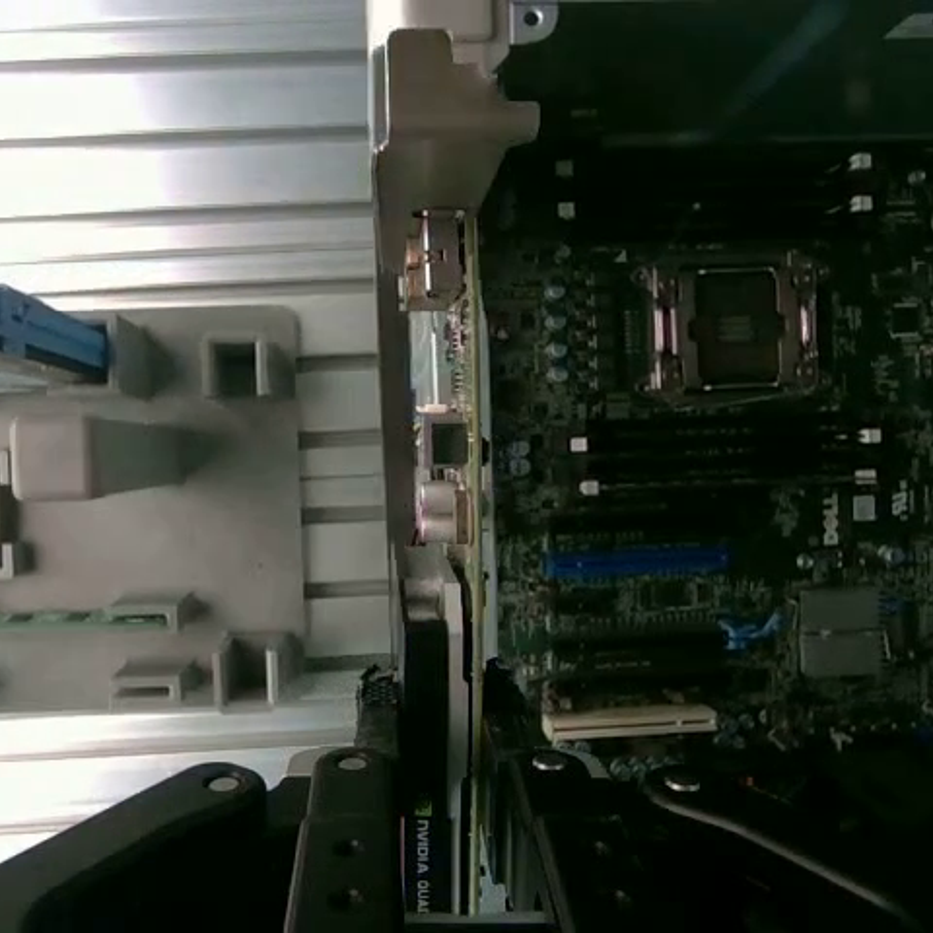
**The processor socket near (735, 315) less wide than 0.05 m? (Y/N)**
N

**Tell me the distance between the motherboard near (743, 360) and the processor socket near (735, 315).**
0.023 m

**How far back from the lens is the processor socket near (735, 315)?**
0.386 m

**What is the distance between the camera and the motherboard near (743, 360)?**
0.387 m

